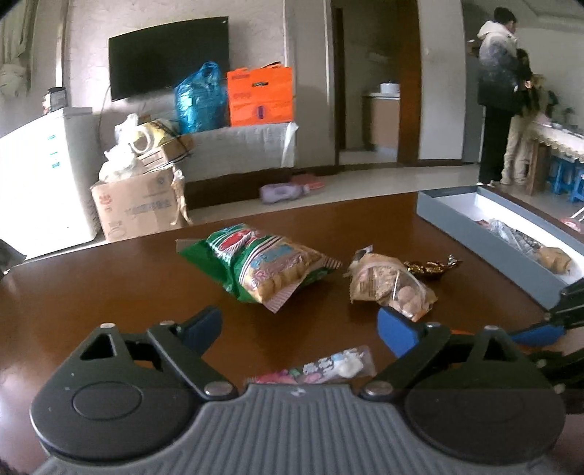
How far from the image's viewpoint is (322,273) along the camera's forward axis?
0.291 meters

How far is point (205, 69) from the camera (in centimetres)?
147.7

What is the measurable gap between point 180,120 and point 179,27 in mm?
771

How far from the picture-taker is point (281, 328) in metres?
0.233

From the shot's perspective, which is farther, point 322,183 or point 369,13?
point 369,13

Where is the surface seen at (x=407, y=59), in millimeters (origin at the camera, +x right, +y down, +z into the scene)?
(1129, -1879, 2160)

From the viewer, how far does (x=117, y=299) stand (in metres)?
0.261

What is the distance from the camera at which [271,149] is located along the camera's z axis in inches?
67.39

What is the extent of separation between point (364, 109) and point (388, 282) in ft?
11.975

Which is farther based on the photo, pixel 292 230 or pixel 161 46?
pixel 161 46

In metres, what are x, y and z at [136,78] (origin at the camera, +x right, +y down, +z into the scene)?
(-1.153, -1.183, 1.436)

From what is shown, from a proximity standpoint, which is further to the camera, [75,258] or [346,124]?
[346,124]

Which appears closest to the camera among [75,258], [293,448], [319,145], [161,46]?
[293,448]

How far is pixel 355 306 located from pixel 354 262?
68 millimetres

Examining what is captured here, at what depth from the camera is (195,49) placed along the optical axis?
4.890ft

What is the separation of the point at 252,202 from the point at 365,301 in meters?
1.593

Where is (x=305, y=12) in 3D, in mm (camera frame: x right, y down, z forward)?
(66, -1853, 1612)

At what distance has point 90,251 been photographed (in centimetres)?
36.3

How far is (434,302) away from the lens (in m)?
0.240

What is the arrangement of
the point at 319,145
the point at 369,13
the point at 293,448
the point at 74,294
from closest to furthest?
the point at 293,448 < the point at 74,294 < the point at 319,145 < the point at 369,13

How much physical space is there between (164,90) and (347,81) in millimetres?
2395

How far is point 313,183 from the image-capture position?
191.8cm

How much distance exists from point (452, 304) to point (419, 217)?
0.714 ft
